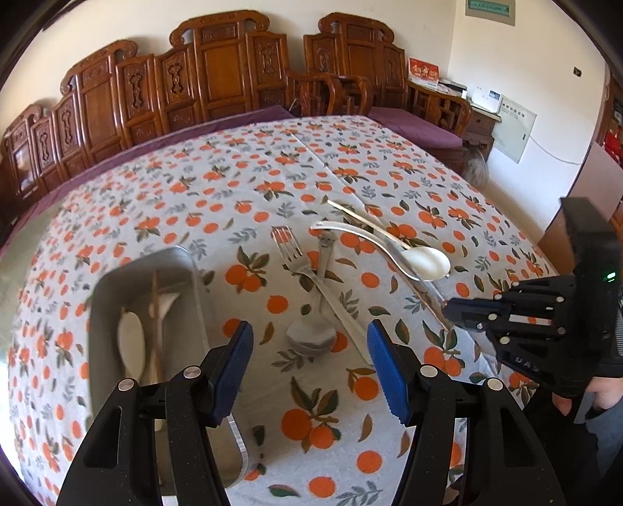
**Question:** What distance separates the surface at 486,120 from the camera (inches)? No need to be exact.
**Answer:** 42 inches.

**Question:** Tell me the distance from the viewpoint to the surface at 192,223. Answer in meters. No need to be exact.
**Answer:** 0.31 meters.

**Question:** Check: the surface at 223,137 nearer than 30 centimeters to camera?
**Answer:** Nope.

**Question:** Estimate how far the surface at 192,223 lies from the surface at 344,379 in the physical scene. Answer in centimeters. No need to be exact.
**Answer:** 28 centimeters.

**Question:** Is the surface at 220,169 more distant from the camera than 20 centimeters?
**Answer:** Yep.

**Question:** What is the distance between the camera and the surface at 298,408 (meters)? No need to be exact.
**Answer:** 0.17 meters.

